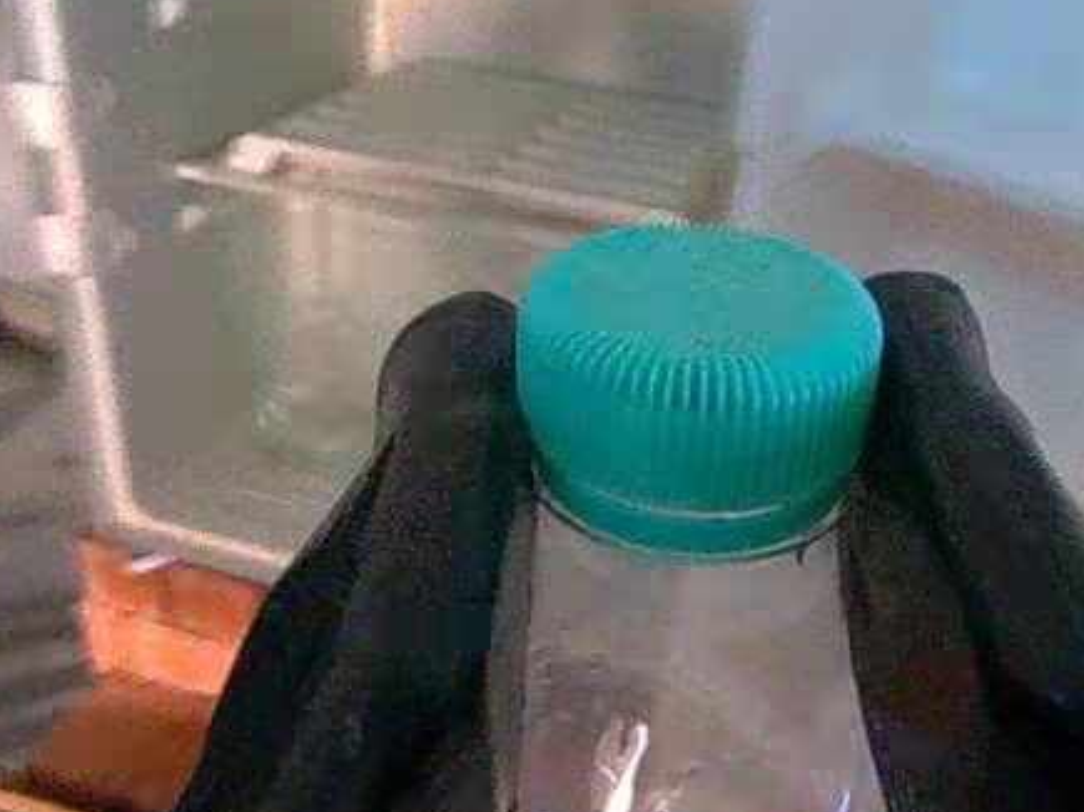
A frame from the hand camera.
[request] What gripper opening do I need for the teal screw cap located at (701, 394)? A rough figure will do.
[reply] 1 inch
[request] the depth at the teal screw cap located at (701, 394)? A rough figure will do.
[reply] 3 inches
